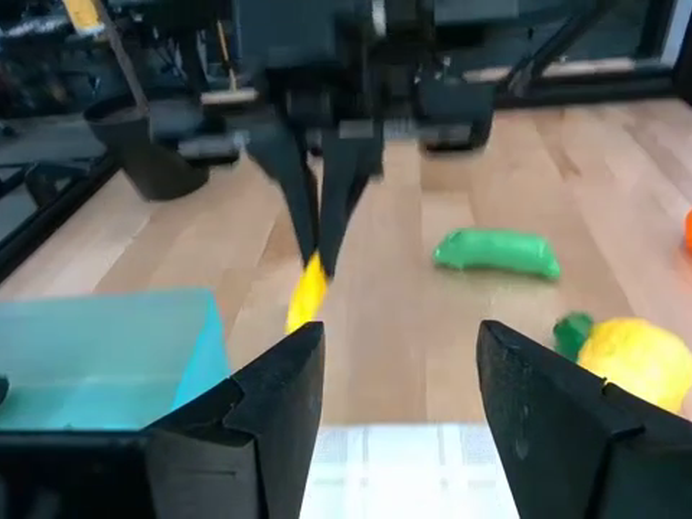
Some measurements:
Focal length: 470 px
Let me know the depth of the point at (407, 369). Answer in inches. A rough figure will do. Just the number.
12

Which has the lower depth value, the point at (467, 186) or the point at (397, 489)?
point at (397, 489)

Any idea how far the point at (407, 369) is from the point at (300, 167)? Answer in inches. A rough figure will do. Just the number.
6

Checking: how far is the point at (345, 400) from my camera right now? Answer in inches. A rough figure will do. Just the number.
11

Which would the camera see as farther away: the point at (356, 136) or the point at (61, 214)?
point at (61, 214)

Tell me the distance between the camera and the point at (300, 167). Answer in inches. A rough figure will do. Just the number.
10

